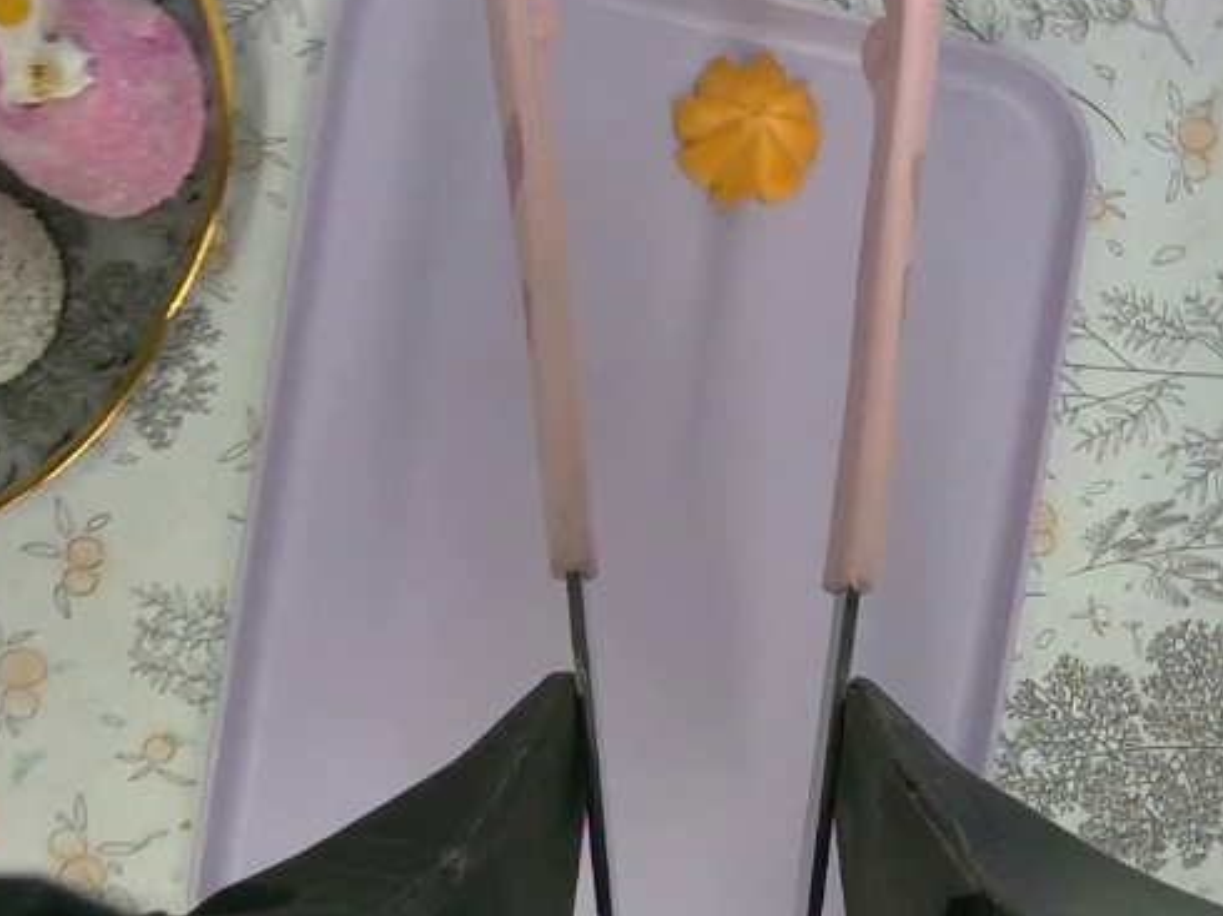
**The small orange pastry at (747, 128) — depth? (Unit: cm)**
30.4 centimeters

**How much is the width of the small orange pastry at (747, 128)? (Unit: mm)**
42 millimeters

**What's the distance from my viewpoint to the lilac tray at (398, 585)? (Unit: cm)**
30.8 centimeters

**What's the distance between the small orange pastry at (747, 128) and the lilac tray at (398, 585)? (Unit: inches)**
6.4 inches

